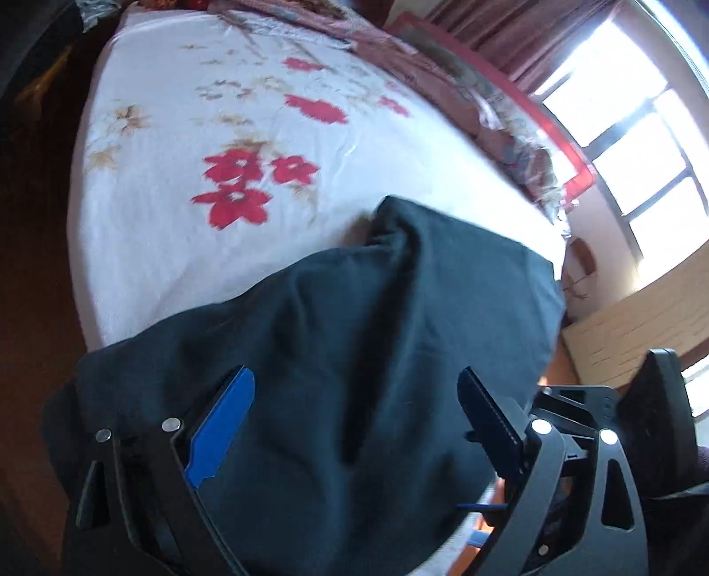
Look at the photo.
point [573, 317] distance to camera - 1.82 m
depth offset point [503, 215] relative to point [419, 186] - 0.19 m
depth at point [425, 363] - 0.17 m
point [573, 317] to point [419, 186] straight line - 2.36 m
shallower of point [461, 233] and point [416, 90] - Point [461, 233]
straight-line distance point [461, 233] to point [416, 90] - 0.81 m
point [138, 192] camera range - 0.14 m
